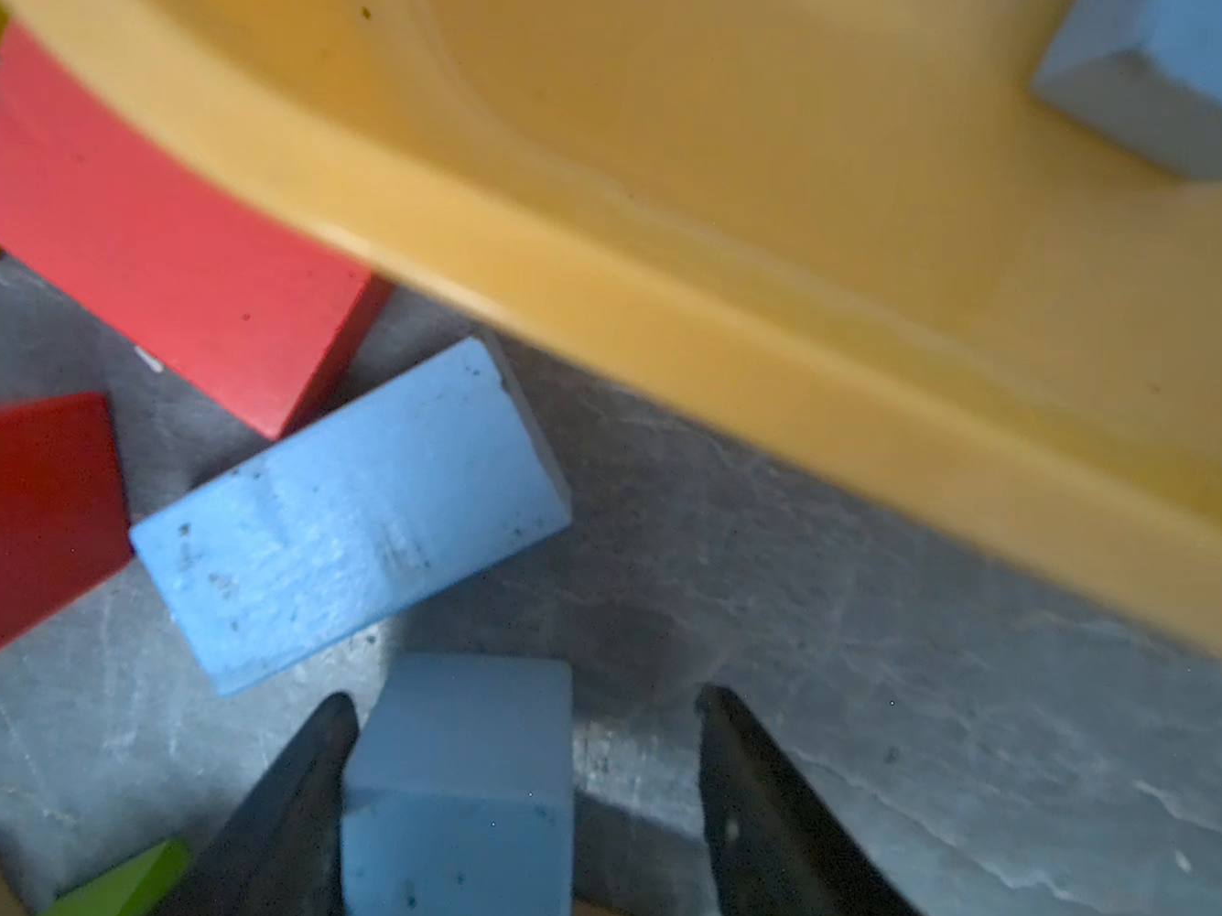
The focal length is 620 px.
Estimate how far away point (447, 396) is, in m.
0.09
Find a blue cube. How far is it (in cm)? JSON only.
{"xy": [457, 775], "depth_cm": 7.7}
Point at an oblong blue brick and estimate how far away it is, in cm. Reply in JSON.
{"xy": [346, 512], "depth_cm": 8.8}
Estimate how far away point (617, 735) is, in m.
0.10
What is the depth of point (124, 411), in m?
0.10
